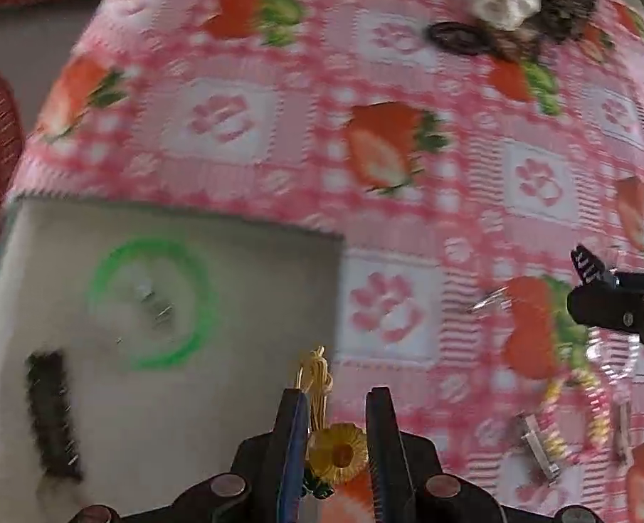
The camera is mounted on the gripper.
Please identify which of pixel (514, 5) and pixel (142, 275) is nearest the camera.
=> pixel (142, 275)
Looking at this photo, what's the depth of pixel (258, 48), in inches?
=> 13.1
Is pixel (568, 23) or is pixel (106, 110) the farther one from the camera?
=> pixel (568, 23)
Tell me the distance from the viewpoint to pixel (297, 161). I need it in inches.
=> 11.9
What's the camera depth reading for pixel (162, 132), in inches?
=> 11.7
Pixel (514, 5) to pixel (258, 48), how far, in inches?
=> 10.4
